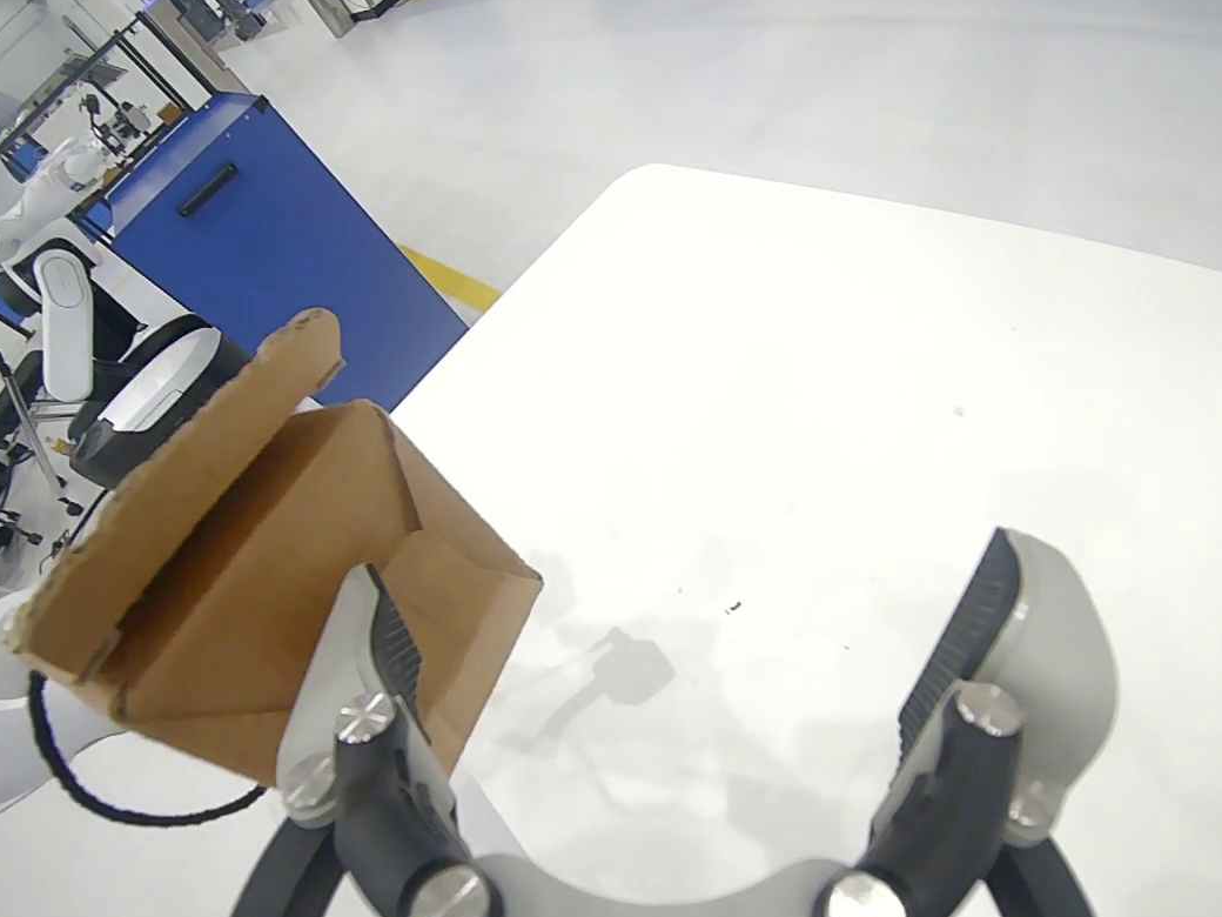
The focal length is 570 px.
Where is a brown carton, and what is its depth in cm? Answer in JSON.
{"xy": [181, 621], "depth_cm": 9.9}
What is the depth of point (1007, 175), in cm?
139.0
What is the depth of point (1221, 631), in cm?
28.5
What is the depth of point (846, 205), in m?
0.531
